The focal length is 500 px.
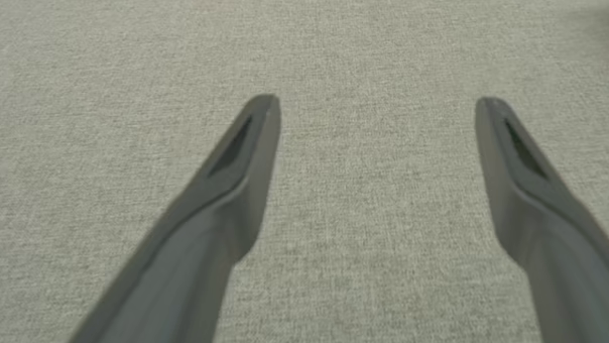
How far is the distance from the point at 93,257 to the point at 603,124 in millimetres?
229

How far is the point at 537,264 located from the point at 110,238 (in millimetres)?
175

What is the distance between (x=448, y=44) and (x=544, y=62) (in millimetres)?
55

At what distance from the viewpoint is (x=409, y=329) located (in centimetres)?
17.4

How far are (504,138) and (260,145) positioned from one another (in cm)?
4.8

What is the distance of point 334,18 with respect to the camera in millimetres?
305

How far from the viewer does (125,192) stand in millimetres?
225

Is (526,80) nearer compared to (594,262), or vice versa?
(594,262)

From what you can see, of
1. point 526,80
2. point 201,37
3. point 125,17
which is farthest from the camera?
point 125,17

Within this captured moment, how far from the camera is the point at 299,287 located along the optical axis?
18.8cm

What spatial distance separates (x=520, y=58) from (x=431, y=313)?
0.16m

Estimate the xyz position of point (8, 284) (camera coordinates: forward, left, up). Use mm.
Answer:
(204, 110, -41)

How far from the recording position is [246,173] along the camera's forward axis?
86 millimetres

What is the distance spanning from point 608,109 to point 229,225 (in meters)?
0.22

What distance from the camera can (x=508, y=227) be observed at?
8.9cm

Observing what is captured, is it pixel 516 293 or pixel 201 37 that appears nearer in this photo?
pixel 516 293

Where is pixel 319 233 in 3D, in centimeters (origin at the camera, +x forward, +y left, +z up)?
(20.1, -0.6, -2.4)

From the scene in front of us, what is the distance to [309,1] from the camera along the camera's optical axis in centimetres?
32.5

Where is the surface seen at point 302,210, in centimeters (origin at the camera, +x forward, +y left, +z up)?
(20.8, 0.0, -1.5)

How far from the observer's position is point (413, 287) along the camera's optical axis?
7.19 inches

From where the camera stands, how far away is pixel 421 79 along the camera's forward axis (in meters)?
0.25

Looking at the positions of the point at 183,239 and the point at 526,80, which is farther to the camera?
the point at 526,80

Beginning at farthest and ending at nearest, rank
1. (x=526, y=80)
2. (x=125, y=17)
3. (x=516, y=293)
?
(x=125, y=17) > (x=526, y=80) > (x=516, y=293)
